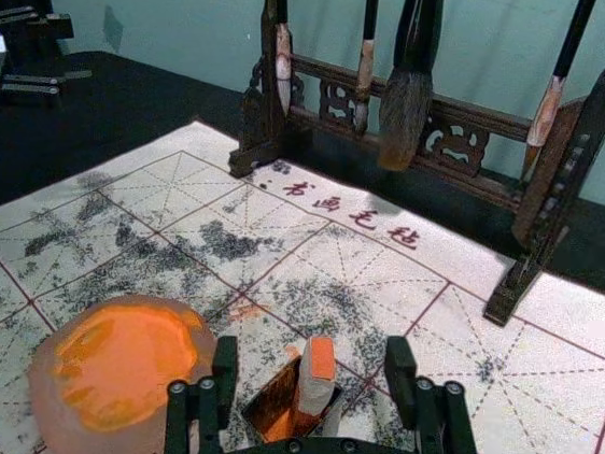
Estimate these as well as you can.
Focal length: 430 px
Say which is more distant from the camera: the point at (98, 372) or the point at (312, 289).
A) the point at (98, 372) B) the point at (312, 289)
B
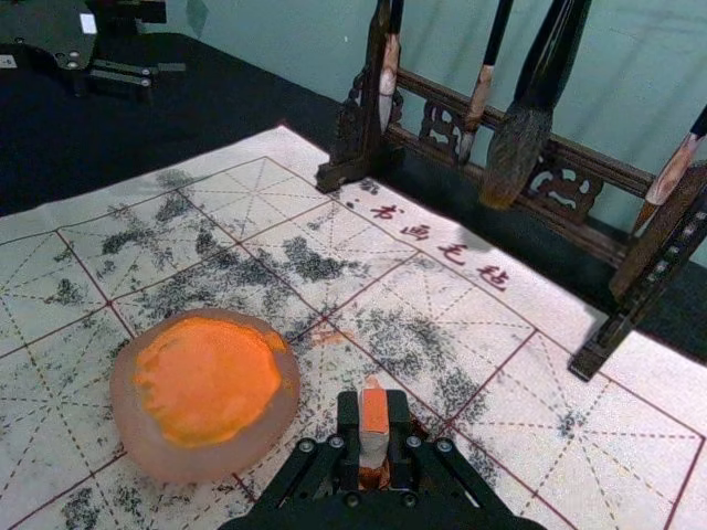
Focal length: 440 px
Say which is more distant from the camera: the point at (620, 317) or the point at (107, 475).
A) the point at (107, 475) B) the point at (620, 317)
B
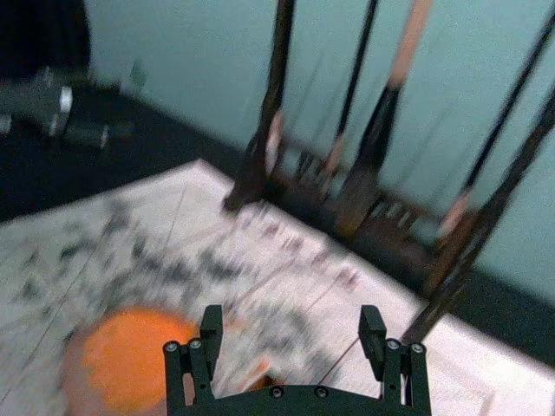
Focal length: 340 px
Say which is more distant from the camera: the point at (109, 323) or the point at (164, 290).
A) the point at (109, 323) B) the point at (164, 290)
B
